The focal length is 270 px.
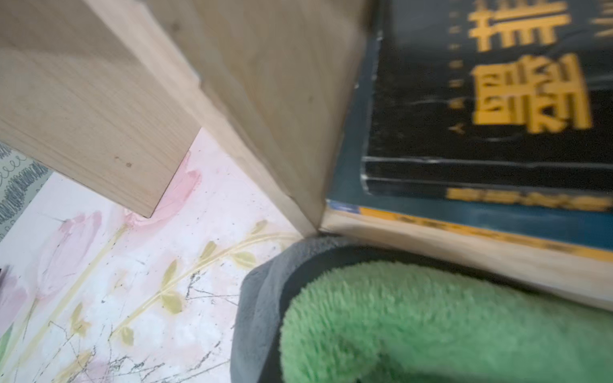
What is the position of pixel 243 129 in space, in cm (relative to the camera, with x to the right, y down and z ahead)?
(-1.7, -1.5, 7.0)

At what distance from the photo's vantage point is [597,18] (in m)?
0.09

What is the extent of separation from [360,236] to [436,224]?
0.03 metres

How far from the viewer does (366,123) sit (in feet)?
0.38

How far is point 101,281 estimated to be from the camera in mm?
302

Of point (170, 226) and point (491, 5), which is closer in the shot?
point (491, 5)

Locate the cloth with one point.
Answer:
(423, 331)

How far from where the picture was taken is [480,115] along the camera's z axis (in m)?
0.09

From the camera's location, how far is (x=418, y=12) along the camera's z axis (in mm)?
117

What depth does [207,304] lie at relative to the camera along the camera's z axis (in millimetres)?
249

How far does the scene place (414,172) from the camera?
0.306 ft

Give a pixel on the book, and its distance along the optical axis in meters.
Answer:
(527,58), 0.092 meters

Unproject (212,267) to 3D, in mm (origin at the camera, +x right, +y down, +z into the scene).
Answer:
(-90, 67, 265)

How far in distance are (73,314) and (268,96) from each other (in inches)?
13.96

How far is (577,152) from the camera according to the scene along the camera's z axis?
0.257 feet

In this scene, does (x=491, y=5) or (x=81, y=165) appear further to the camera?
(x=81, y=165)

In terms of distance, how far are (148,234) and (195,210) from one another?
6.2 cm

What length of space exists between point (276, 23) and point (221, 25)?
20mm

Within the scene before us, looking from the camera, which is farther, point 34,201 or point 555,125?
point 34,201
